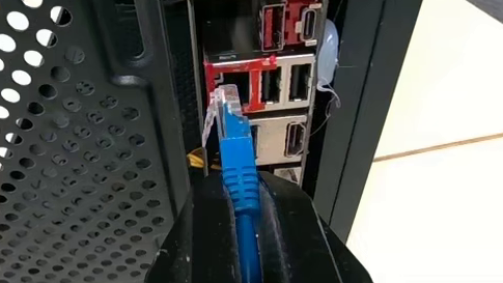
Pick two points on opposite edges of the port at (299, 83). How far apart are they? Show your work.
Real size ≈ 1.2 cm
Edges: (298, 99), (301, 64)
Apparent size = sqrt((301 - 298)^2 + (99 - 64)^2) = 35 px
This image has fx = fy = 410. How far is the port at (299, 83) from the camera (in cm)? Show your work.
Depth = focal length * real size / apparent size = 410 * 1.2 / 35 = 14.1 cm
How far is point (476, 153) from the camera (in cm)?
25.9
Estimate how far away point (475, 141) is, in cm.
26.6
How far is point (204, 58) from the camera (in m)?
0.123
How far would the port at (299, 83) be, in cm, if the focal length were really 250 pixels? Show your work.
Depth = focal length * real size / apparent size = 250 * 1.2 / 35 = 8.6 cm
